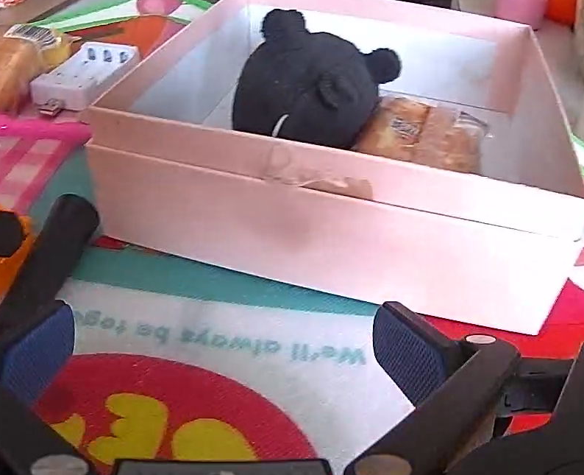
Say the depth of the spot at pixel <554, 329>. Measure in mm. around 216 millimeters
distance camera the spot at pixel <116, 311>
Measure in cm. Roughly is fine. around 22 centimeters
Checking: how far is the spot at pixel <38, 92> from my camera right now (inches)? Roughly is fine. around 13 inches
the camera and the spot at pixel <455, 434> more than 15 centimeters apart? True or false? false
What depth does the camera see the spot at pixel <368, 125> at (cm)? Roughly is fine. around 26 centimeters
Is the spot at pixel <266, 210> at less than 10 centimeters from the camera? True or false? false
